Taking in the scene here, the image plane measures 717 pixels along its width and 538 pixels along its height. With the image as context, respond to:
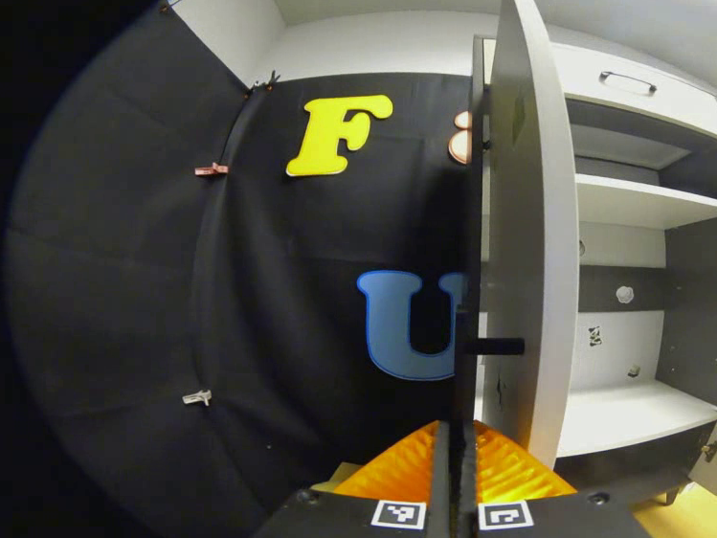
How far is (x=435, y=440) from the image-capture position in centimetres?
10.3

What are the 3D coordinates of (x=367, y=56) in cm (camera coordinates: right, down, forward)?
(-2.7, -46.2, 46.2)

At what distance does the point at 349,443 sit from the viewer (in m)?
0.376

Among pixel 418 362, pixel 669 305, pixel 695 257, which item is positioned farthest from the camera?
pixel 418 362

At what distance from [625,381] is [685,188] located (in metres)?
0.239

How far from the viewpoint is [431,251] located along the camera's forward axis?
352 mm

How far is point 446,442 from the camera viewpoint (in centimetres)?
9.9

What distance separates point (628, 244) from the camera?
210 millimetres

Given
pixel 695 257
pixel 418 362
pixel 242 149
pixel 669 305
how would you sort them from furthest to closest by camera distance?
pixel 242 149, pixel 418 362, pixel 669 305, pixel 695 257

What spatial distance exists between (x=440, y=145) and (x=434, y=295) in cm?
22.0

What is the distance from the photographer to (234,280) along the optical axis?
45.6 cm

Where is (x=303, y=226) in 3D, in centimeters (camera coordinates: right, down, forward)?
(-7.4, -6.2, 39.8)

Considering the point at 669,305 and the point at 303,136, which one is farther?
the point at 303,136

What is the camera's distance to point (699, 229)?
0.139 metres

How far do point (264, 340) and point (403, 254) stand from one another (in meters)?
0.249

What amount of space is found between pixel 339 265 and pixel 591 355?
0.307 metres

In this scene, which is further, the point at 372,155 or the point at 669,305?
the point at 372,155

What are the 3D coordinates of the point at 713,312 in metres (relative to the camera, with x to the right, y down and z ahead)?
(0.284, 0.041, 0.118)

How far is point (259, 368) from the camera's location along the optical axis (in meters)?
0.445

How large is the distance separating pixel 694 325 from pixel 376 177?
40.6cm

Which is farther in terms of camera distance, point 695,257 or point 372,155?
point 372,155

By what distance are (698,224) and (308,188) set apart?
0.454 metres

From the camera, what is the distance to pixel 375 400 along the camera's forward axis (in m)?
0.364
